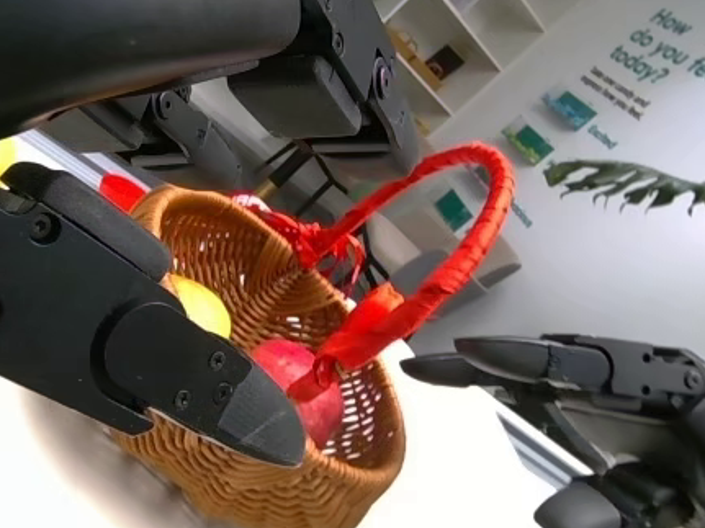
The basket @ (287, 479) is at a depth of 0.9 feet.
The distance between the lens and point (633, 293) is 9.3 feet.
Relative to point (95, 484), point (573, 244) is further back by 9.3 feet.
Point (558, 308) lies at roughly 9.9 feet from the camera.
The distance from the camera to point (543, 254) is 10.5 feet.
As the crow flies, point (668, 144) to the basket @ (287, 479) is 10.5 feet.
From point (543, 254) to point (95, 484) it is 10.2 feet.
